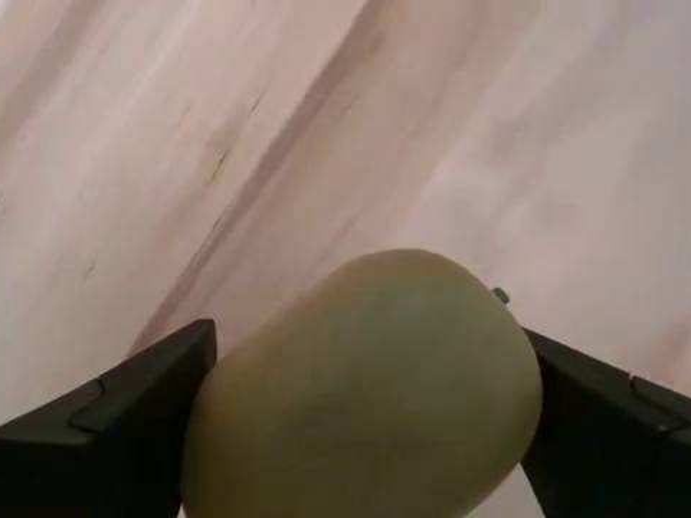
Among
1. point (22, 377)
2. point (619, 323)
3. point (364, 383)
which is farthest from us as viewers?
point (619, 323)

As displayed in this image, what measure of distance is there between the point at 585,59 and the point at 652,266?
0.225 feet

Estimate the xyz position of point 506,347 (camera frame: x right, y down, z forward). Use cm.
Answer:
(2.5, 1.4, 7.6)

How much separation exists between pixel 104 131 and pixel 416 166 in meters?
0.095

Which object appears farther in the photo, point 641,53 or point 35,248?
point 641,53

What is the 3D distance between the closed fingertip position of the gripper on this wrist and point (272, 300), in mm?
36

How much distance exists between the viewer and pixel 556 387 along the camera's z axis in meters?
0.081

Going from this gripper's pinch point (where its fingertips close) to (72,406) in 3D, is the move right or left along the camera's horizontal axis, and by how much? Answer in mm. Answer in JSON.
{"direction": "left", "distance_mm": 40}

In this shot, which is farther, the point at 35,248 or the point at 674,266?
the point at 674,266

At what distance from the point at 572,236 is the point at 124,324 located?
0.137 meters

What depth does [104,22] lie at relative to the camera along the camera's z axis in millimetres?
138

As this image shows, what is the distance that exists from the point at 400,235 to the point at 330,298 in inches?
2.76

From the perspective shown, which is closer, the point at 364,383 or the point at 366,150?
the point at 364,383

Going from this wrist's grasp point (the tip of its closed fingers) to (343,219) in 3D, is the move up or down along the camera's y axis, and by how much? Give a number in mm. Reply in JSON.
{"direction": "up", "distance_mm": 32}

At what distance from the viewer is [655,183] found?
153 mm

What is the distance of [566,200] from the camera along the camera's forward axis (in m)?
0.149

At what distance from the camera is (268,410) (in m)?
0.070

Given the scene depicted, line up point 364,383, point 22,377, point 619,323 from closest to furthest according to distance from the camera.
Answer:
point 364,383
point 22,377
point 619,323

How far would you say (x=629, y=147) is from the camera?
0.153m

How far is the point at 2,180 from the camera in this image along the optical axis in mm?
130

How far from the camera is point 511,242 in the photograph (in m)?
0.146

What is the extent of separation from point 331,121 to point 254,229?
1.60 inches

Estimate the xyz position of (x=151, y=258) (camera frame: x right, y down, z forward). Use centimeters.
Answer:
(-5.7, 0.0, 13.3)

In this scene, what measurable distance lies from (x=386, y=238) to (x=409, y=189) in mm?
17

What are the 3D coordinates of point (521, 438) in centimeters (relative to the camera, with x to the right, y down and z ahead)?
(2.9, 3.0, 8.0)

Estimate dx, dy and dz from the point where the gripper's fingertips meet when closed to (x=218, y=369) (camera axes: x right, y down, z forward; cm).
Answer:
(-2.4, 0.0, -2.7)

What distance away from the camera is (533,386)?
0.261 feet
